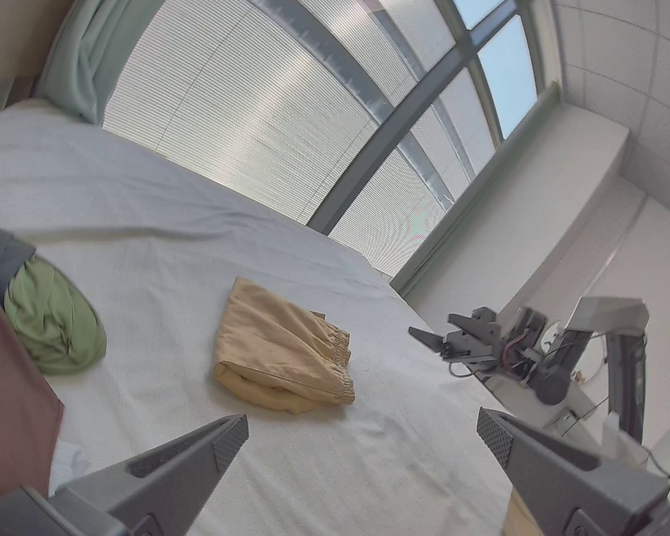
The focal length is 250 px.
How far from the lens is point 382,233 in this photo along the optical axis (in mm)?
1842

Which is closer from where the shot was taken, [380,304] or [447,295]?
[380,304]

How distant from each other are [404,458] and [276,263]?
22.49 inches

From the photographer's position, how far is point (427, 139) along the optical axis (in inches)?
60.27

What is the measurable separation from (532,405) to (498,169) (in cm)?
229.6

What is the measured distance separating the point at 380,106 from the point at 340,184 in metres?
0.539

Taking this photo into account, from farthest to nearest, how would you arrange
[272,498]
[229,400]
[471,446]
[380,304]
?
[380,304]
[471,446]
[229,400]
[272,498]

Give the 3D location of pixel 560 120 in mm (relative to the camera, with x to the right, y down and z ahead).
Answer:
(2136, -1527, 1644)

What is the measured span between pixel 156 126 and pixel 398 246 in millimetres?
1779

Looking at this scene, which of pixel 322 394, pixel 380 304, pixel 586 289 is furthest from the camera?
pixel 586 289

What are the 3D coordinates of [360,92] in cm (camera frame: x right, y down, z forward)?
(12.5, -98.4, 122.9)

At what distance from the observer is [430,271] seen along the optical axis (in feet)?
7.004

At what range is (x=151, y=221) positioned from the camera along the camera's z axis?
45.6 centimetres

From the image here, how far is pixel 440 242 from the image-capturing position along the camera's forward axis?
6.714 ft

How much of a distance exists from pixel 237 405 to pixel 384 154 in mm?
1494

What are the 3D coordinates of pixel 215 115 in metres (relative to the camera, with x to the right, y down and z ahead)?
(-0.533, -0.677, 0.954)

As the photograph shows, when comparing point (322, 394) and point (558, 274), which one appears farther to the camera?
point (558, 274)

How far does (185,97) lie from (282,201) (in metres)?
0.736

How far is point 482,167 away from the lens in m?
1.935

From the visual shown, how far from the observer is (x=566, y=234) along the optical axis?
1552 mm

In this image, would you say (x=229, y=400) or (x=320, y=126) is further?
(x=320, y=126)

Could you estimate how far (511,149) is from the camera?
70.65 inches

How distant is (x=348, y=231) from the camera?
1686 millimetres
